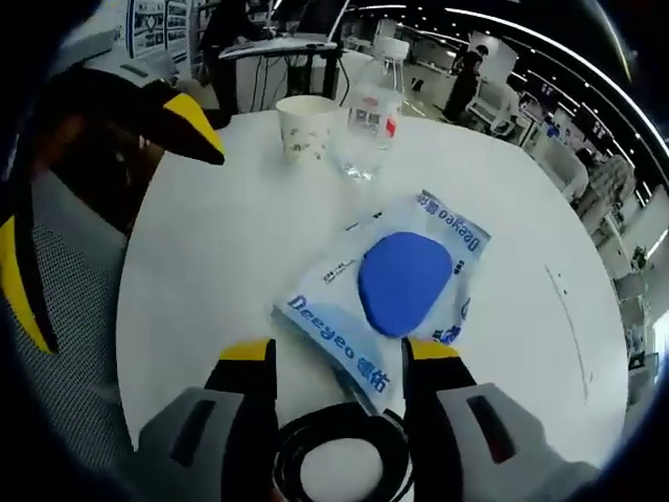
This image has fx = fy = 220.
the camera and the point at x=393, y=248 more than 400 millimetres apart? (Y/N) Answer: N.
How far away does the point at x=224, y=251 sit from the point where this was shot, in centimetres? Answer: 17.6 centimetres.
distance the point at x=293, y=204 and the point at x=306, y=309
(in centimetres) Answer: 11.7 centimetres.
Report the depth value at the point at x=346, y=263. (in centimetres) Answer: 17.5 centimetres.
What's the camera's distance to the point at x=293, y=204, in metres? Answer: 0.220 metres.
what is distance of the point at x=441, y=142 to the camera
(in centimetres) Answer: 38.7 centimetres.
